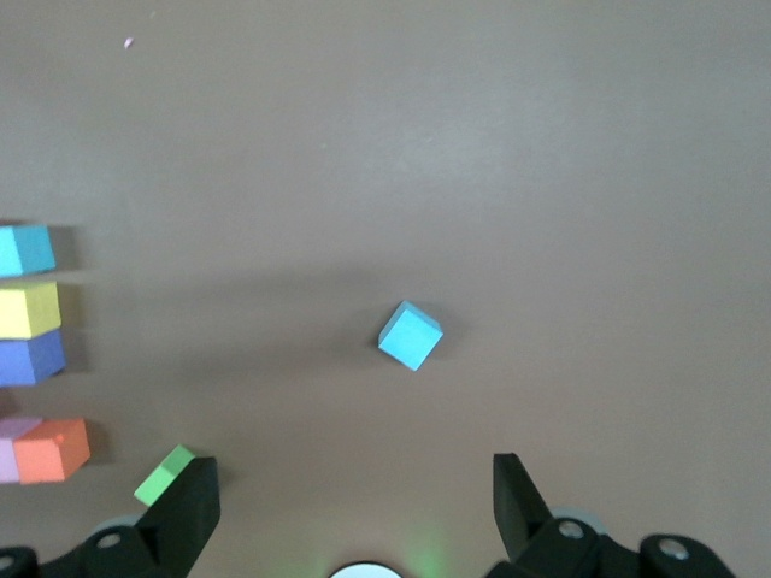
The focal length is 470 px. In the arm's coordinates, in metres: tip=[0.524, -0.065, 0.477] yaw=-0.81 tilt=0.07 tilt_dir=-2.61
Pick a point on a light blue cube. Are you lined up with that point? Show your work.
Light blue cube: at (411, 334)
Where the gripper would land: (382, 269)
Offset right in the picture ~ 0.036 m
Offset up in the picture ~ -0.075 m
Picture right, in the arm's axes = (cos(yaw), sin(yaw)) = (cos(-0.81), sin(-0.81)) = (0.689, -0.724)
Picture up, in the arm's axes = (-sin(yaw), cos(yaw)) = (0.724, 0.689)
Move = offset right * picture right + offset up * picture up = 0.036 * (0.689, -0.724) + (-0.075) * (0.724, 0.689) = (-0.029, -0.078) m
Goal = tip + move = (0.524, -0.065) + (-0.029, -0.078) = (0.495, -0.143) m
Distance to move = sqrt((-0.029)**2 + (-0.078)**2) = 0.083 m
Lined up (within 0.02 m)? 0.083 >= 0.02, so no
